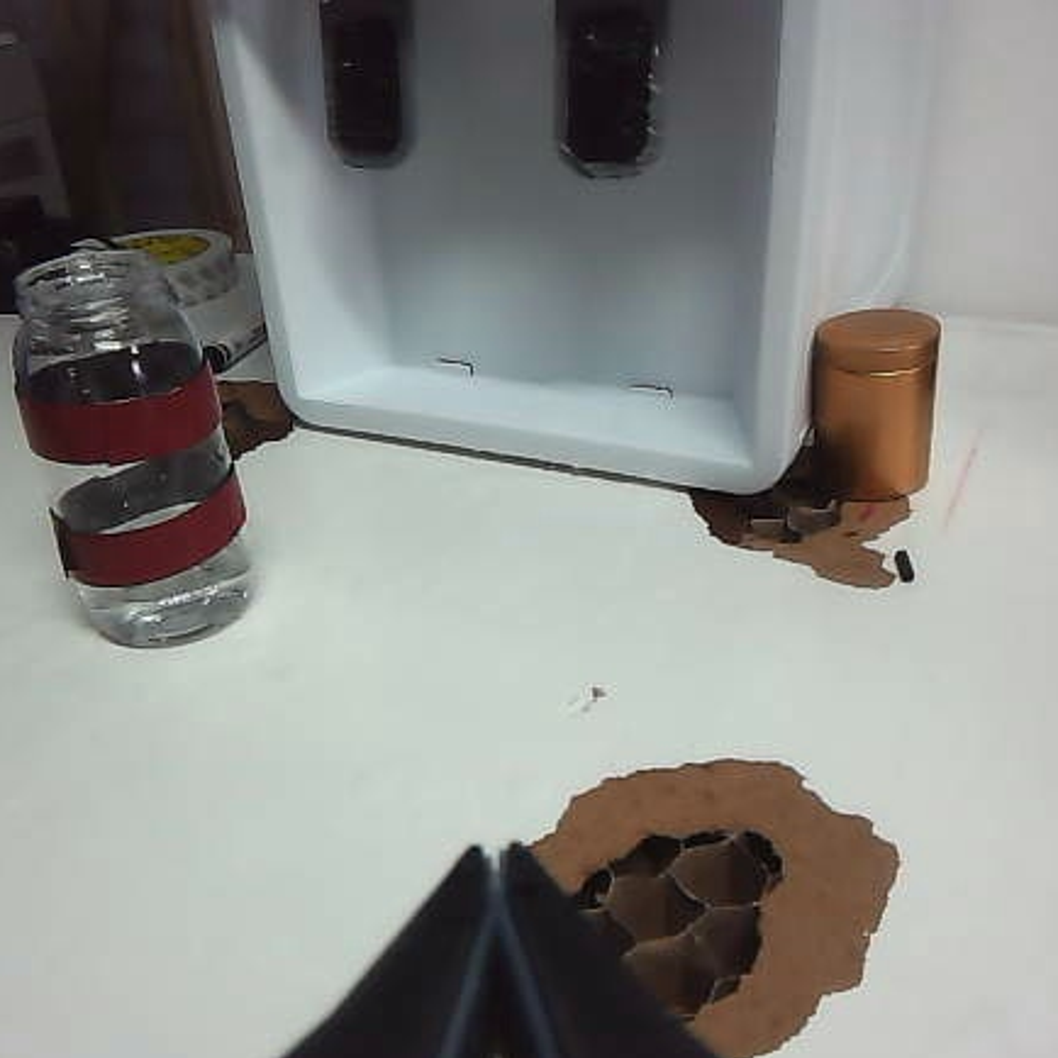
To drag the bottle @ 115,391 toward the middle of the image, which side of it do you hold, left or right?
Right.

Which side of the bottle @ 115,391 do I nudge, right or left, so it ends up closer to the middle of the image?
Left.

